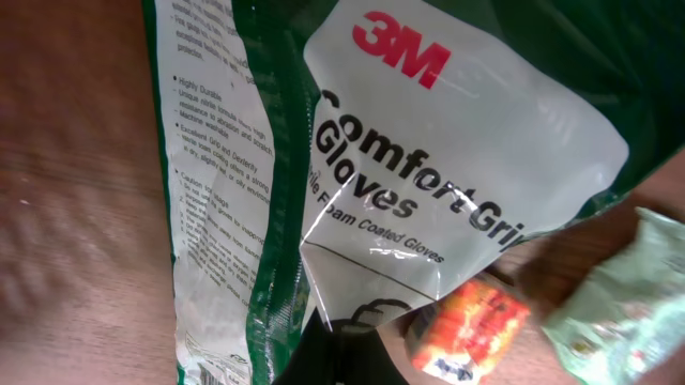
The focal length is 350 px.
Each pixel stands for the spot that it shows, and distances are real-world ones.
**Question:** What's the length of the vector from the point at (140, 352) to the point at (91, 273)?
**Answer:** ~3 in

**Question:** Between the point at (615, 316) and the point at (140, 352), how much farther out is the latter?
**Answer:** ~2 in

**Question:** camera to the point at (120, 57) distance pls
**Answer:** ~8 in

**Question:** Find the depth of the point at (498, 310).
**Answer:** ~8 in

